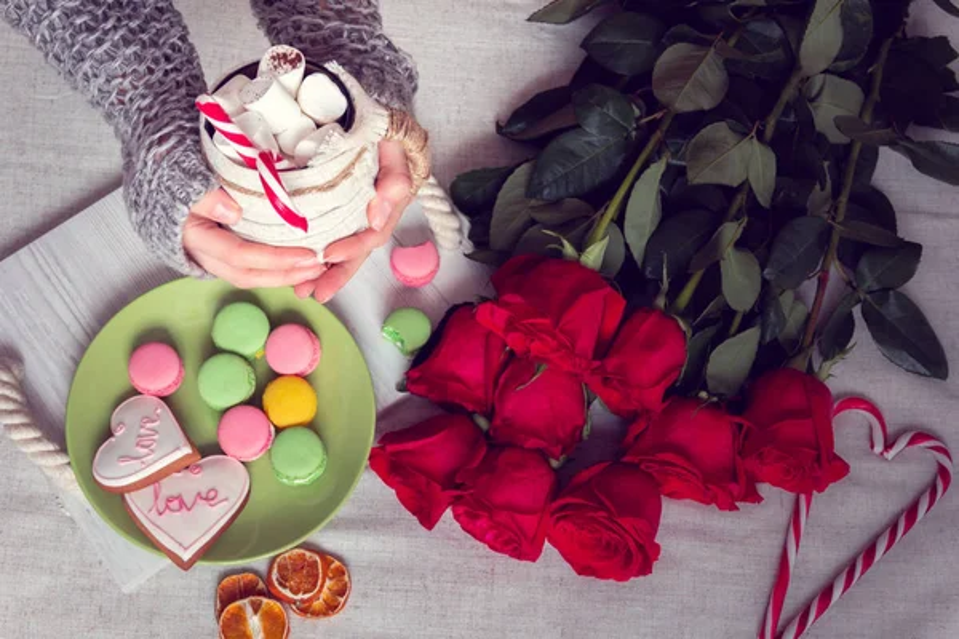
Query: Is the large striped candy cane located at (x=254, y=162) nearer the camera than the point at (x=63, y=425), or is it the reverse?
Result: the large striped candy cane located at (x=254, y=162)
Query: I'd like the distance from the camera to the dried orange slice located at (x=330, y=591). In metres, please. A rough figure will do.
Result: 1.04 metres
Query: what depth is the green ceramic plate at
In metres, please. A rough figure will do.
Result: 1.03 metres
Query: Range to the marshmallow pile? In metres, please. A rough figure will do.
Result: 0.75 metres
